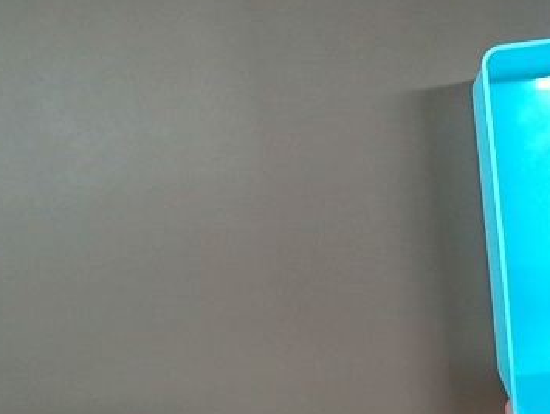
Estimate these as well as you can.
**Estimate the distance from the camera to the spot at pixel (464, 48). (Unit: inches) No need to be exact. Tell me briefly.**
Estimated at 22 inches.

**depth of the spot at pixel (220, 287)
(Unit: inches) No need to be exact. Answer in a sentence.**
Its depth is about 24 inches.

**Let me know the depth of the spot at pixel (3, 11). (Unit: inches) No need to be exact. Answer in a sentence.**
Its depth is about 24 inches.

**Tell me how far into the scene the spot at pixel (211, 50) sits, measured from the camera. (Unit: inches) No need to be exact. Tell me briefly.**
Somewhere near 23 inches.

**Estimate how far from the lens the spot at pixel (412, 386) is. (Unit: inches) No need to be exact. Tell me briefly.**
About 23 inches.

**If I drew a straight line from the spot at pixel (211, 50) to the spot at pixel (92, 138), how long would it be, in inches? No need to be exact. Tell me briefly.**
Best guess: 6 inches.

**Estimate the camera's range to the spot at pixel (92, 138). (Unit: inches) No need to be exact. Tell me briefly.**
Roughly 24 inches.

